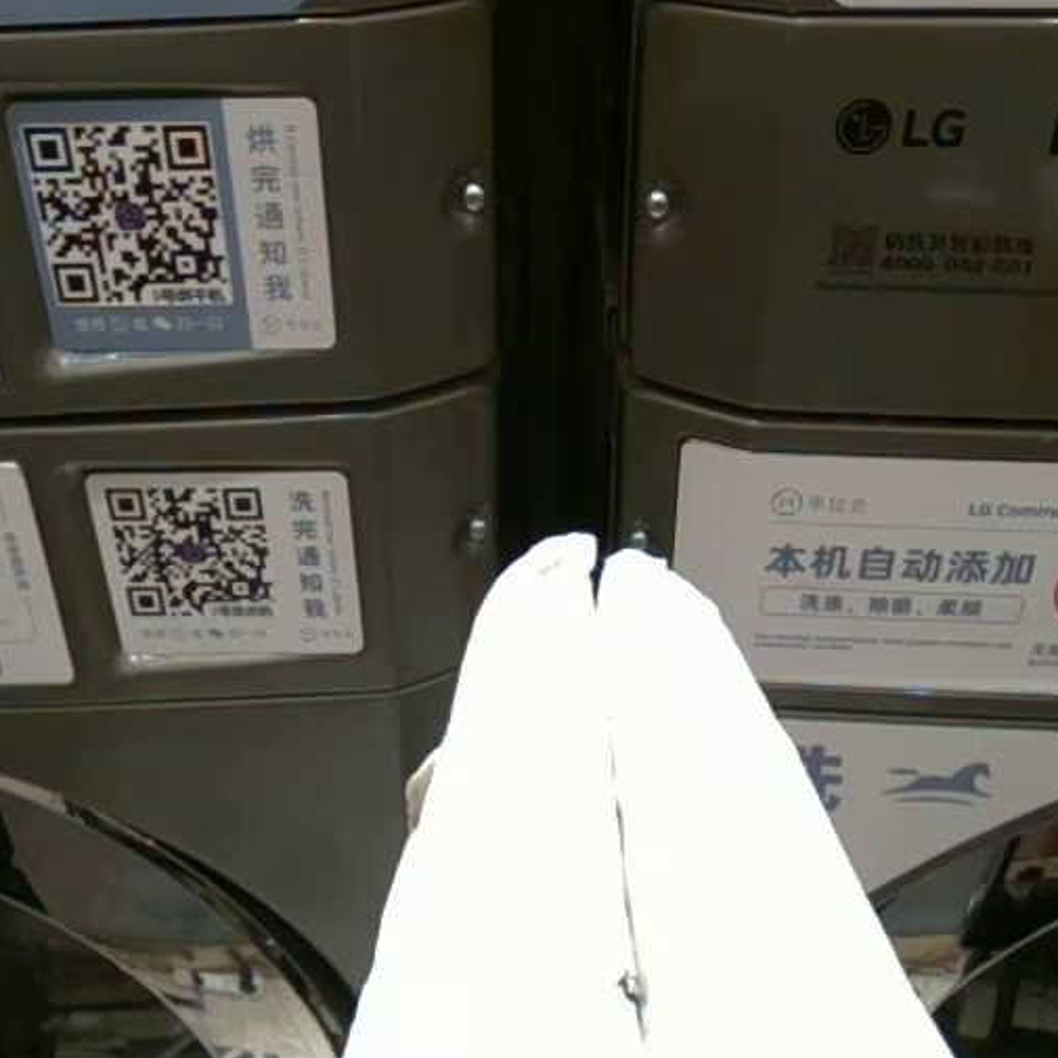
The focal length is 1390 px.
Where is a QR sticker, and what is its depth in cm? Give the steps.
Pixel: (126, 197)
Edges: (36, 217), (224, 211)
Size in the image = sqrt((224 - 36)^2 + (217 - 211)^2) = 188 px
Actual size ≈ 6.4 cm
Distance = focal length * actual size / size in the image = 1390 * 6.4 / 188 = 47.3 cm
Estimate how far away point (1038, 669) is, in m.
0.558
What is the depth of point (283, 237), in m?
0.471
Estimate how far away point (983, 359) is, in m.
0.477
